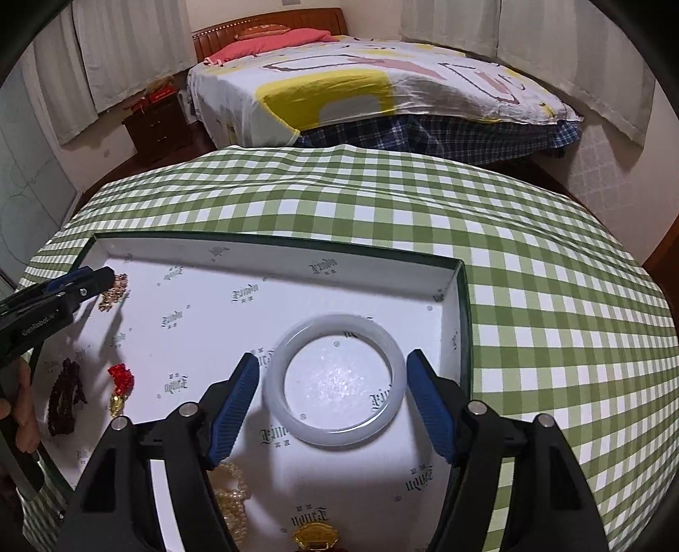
Operator: What's the 3D distance point (151, 397) to point (152, 165), in centimeters?
Robot: 207.9cm
Operator: What's the 3D distance point (388, 80) to point (175, 212), in centimeters?
Robot: 36.2cm
Operator: What's the 3D distance point (124, 202) to point (491, 425), in centimeters?
Robot: 41.9cm
Operator: What's the depth to point (152, 165), in centimeters?
Robot: 145.2cm
Operator: Could you estimate how far point (124, 202) is from the camera, in centimeters?
Robot: 25.7cm
Operator: I'm trying to figure out how much farther back point (396, 465) is than point (491, 425). Any idea, in centimeters?
Robot: 4.1cm
Operator: Point (175, 212) vs point (151, 397): is the first one nearer the camera? (yes/no)
Robot: no
Operator: depth from camera for point (388, 80)
In centimeters, please.
Robot: 30.2cm
